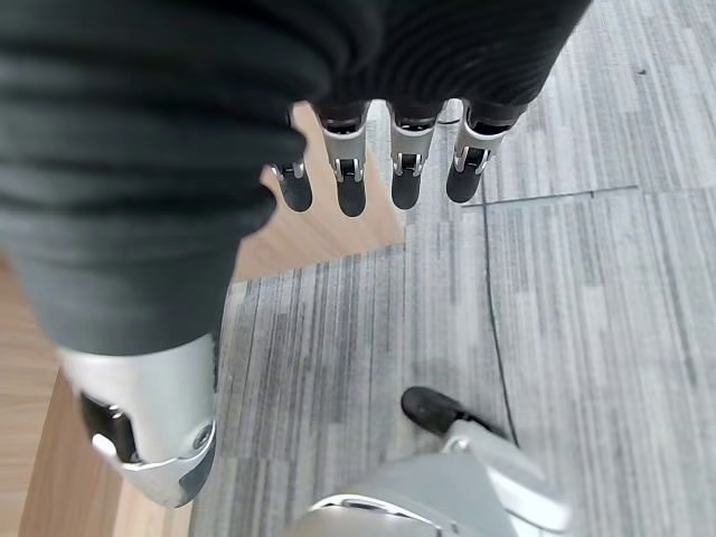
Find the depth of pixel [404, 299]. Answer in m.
0.683 m
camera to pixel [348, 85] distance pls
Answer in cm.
7.7 cm
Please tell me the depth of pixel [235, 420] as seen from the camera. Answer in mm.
701 mm
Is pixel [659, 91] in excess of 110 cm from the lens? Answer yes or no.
No
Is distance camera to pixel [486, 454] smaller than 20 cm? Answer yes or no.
No
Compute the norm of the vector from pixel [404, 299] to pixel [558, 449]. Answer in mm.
338 mm
